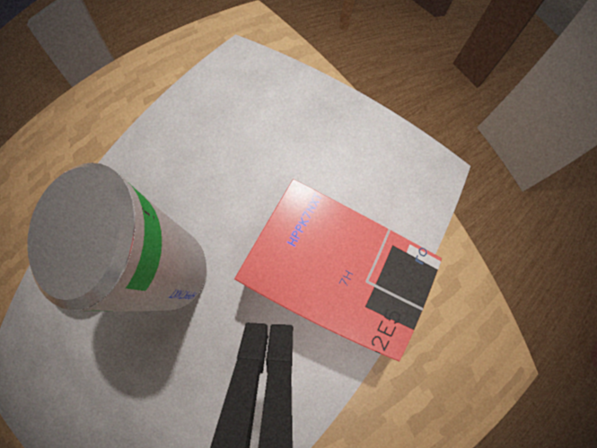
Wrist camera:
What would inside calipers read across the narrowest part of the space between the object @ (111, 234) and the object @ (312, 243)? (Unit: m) 0.03
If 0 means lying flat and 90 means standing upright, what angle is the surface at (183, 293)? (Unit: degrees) 90
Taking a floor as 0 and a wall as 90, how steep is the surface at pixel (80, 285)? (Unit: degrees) 0
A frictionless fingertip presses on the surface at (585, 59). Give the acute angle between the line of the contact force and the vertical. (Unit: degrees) 90
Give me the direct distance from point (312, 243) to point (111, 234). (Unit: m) 0.11
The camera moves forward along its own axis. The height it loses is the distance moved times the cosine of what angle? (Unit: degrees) 16
